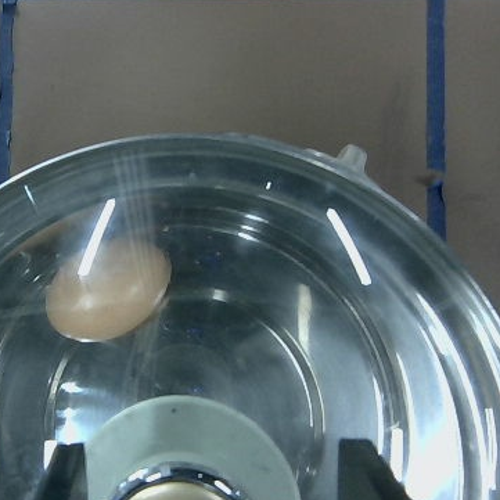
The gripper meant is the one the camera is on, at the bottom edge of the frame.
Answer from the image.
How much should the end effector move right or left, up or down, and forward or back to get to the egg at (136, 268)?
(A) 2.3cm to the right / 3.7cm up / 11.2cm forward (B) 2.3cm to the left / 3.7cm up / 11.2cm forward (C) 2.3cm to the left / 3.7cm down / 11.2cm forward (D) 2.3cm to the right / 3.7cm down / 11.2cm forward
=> B
